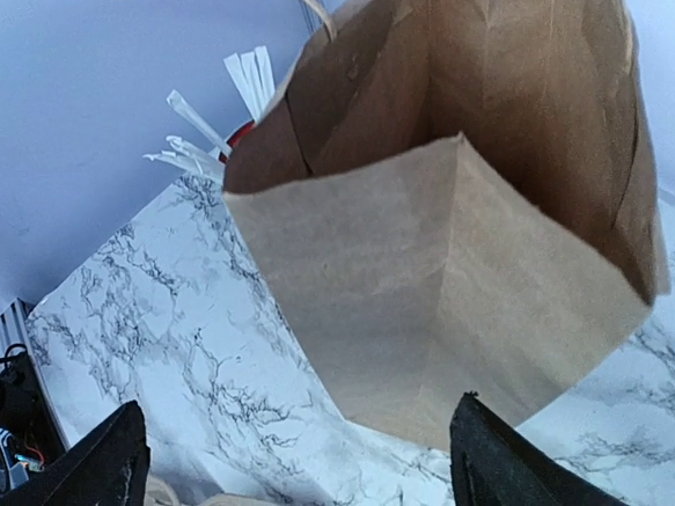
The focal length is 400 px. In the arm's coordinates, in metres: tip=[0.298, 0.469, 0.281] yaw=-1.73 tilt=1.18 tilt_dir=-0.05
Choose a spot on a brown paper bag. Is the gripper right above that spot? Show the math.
Brown paper bag: at (401, 263)
Going straight down, the gripper lands at: (380, 480)
Gap right in the image ~ 0.033 m
Gap up in the image ~ 0.045 m
Image right, in the arm's axes = (cos(yaw), sin(yaw)) = (cos(-1.73), sin(-1.73)) = (-0.159, -0.987)
Image up, in the arm's axes = (-sin(yaw), cos(yaw)) = (0.987, -0.159)
Move = gap right * image right + gap up * image up = 0.033 * (-0.159, -0.987) + 0.045 * (0.987, -0.159) = (0.039, -0.040) m
New position = tip + move = (0.298, 0.469) + (0.039, -0.040) = (0.337, 0.429) m
Length of the move = sqrt(0.039**2 + (-0.040)**2) = 0.056 m
Lined up (within 0.02 m)? 0.056 >= 0.02, so no
